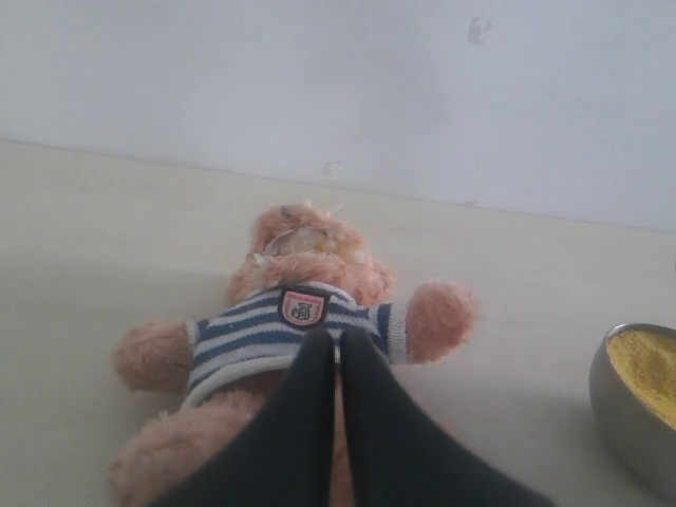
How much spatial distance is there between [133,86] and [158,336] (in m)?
0.381

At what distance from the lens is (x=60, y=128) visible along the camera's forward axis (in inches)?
24.16

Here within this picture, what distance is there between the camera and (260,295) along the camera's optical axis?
34.9cm

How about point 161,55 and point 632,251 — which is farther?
point 632,251

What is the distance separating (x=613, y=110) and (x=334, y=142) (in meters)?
0.352

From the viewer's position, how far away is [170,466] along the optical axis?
0.589ft

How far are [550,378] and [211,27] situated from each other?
0.485 meters

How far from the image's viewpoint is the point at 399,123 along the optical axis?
645mm

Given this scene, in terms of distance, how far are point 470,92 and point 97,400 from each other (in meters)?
0.514

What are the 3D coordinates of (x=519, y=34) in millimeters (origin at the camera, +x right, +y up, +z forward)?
(210, 224, 602)

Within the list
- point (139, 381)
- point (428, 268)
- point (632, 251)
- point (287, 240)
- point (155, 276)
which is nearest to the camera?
point (139, 381)

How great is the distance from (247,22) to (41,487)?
0.468 m

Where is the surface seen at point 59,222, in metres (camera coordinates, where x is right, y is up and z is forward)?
(-0.262, 0.007, 0.498)

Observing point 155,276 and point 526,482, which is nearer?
point 526,482

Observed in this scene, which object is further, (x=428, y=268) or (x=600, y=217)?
(x=600, y=217)

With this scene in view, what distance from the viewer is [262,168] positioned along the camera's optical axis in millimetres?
661

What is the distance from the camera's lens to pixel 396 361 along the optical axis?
340mm

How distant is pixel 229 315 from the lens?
335 mm

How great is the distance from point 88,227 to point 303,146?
0.268 metres

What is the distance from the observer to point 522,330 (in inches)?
19.54

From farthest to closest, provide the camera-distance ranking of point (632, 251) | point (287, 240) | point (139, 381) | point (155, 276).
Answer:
point (632, 251)
point (155, 276)
point (287, 240)
point (139, 381)

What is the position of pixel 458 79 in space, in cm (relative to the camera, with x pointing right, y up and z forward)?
(14.7, 17.9, 62.4)

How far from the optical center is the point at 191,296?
44.2cm
